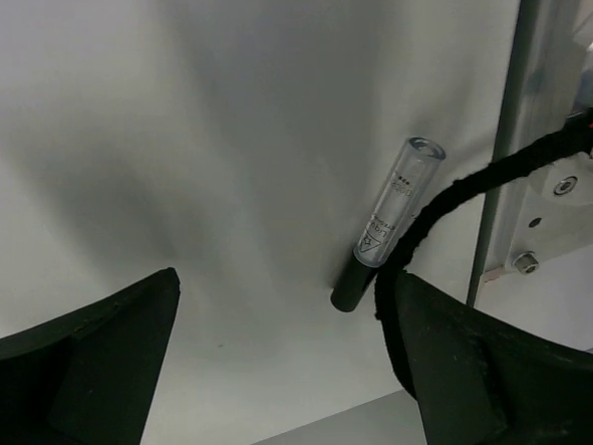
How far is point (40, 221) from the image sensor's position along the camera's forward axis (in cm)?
12.5

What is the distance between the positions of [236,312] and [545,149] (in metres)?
0.146

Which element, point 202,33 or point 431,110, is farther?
point 431,110

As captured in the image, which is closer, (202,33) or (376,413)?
(202,33)

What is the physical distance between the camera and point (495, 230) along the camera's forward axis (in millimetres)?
186

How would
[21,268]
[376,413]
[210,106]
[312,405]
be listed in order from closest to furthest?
[210,106]
[21,268]
[312,405]
[376,413]

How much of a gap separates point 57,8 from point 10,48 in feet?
0.049

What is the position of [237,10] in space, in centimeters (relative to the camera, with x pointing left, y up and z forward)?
(1.4, 5.1, 9.6)

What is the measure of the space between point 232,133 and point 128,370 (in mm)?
73

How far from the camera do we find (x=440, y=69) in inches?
4.76

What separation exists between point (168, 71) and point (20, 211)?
6.5cm

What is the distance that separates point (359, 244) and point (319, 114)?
0.225 ft

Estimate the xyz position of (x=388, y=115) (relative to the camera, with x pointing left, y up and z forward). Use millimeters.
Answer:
(-30, 35, 128)

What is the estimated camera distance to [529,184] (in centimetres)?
15.5

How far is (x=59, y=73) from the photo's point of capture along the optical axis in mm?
96

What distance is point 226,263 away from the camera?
16.1 cm

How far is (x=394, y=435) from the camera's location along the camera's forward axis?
15.15 inches

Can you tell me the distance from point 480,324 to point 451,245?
108 millimetres

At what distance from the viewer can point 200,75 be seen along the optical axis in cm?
10.5

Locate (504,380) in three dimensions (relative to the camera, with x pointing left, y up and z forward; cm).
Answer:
(-3.7, -2.8, 6.9)

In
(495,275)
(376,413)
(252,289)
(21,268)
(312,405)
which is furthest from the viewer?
(376,413)

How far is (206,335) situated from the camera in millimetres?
197
